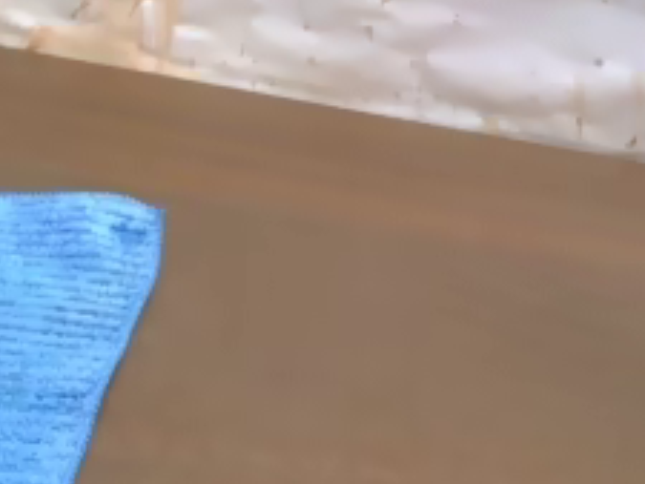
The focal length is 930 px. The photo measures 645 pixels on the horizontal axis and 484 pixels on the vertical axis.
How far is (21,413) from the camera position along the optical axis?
1.097ft

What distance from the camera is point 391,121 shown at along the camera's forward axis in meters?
0.605

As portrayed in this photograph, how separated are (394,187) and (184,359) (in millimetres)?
195

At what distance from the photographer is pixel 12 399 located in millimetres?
340

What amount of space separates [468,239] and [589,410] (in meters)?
0.133

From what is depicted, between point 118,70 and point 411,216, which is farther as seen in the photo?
point 118,70

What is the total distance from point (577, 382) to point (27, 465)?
227mm

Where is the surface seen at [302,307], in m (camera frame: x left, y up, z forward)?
(0.008, -0.029, 0.419)

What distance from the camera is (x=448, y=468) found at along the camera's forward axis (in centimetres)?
34.8

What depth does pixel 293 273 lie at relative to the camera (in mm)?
440

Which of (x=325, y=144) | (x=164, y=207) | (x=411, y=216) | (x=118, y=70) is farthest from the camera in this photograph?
(x=118, y=70)

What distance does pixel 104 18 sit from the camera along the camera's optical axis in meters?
0.593

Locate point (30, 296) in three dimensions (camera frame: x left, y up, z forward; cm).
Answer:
(11.7, -2.2, 39.0)

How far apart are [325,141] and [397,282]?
145mm

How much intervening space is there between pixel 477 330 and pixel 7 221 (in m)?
0.217

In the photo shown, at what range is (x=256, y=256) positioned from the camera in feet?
1.467

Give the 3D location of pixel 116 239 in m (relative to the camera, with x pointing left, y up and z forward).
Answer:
(0.091, 0.001, 0.426)

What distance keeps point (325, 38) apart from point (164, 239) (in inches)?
8.28

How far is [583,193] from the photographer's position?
56.6 centimetres

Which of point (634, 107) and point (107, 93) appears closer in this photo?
point (107, 93)

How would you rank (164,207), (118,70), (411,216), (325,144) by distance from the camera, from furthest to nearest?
(118,70) > (325,144) > (411,216) > (164,207)

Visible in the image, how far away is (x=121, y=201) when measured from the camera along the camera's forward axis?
443mm

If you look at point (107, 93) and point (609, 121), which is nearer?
point (107, 93)
